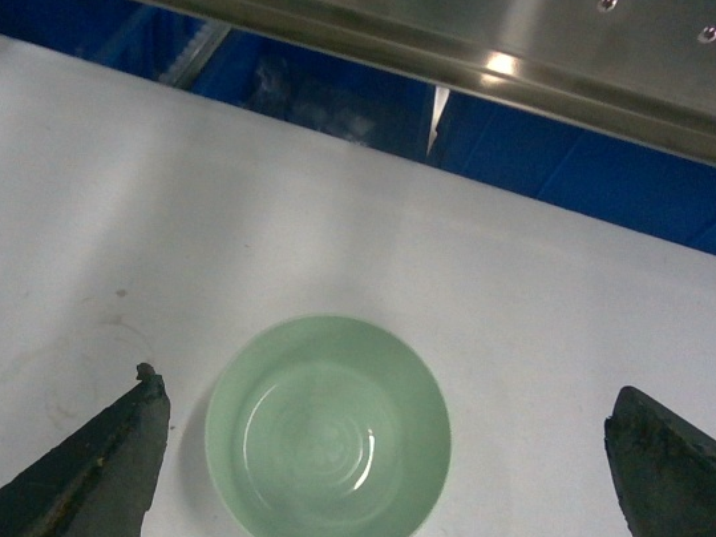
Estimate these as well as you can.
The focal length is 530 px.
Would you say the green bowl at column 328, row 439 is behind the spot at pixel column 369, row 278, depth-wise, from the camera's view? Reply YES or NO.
NO

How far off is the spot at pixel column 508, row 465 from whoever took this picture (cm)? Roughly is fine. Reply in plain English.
The distance from the camera to the spot at pixel column 508, row 465 is 30 cm.

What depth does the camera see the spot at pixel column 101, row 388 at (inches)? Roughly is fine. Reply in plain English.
The spot at pixel column 101, row 388 has a depth from the camera of 11 in.

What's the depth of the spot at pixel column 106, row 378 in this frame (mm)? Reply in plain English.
From the viewpoint of this photo, the spot at pixel column 106, row 378 is 285 mm away.

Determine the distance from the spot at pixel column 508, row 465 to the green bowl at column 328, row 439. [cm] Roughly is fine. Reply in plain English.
The actual distance between the spot at pixel column 508, row 465 and the green bowl at column 328, row 439 is close to 10 cm.

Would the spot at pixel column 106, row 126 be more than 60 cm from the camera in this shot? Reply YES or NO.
NO

